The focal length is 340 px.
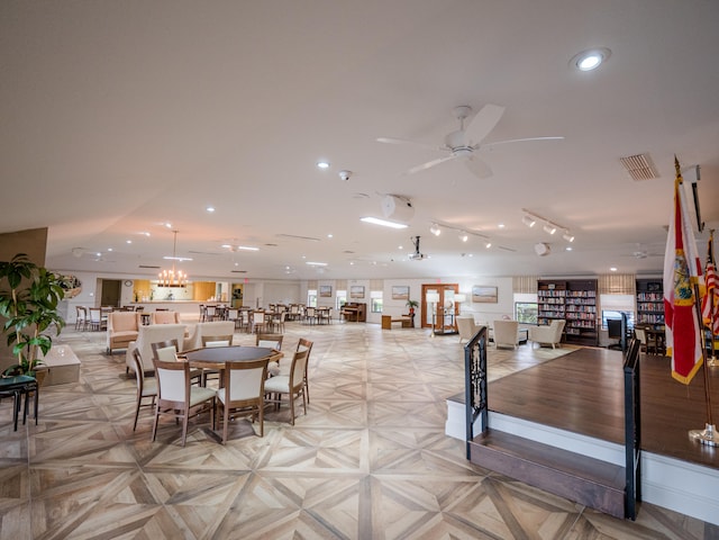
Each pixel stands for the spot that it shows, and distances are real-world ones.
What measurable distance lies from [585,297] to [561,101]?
451 inches

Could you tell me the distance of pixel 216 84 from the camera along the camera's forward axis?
6.00ft

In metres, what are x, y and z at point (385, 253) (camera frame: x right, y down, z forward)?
(0.87, -0.54, 11.28)

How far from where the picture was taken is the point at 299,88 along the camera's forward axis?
1985 millimetres

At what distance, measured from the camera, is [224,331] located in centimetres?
704

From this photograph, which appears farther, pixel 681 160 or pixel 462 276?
pixel 462 276

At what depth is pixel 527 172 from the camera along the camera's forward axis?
3607 mm

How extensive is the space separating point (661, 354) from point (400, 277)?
33.4 ft

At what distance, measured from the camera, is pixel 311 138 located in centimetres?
289

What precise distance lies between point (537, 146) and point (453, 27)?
173cm

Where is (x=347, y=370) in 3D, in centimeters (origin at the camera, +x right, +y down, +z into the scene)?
(-23, 200, 681)

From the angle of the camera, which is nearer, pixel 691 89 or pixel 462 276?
pixel 691 89

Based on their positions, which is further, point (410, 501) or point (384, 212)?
point (384, 212)

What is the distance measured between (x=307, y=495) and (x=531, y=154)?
11.3 ft

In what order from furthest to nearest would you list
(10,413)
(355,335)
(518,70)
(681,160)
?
(355,335) > (10,413) > (681,160) > (518,70)

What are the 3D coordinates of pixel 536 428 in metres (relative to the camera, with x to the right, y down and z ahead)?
(1.65, 1.47, 3.19)

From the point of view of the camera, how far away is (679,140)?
2.79m

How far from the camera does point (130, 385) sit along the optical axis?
557cm

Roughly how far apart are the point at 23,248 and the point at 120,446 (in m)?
3.78

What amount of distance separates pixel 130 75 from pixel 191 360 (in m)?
3.24

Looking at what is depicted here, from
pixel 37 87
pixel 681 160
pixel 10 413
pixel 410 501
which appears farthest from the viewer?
pixel 10 413

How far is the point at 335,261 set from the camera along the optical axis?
14.1 metres

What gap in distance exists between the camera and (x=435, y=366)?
24.1ft
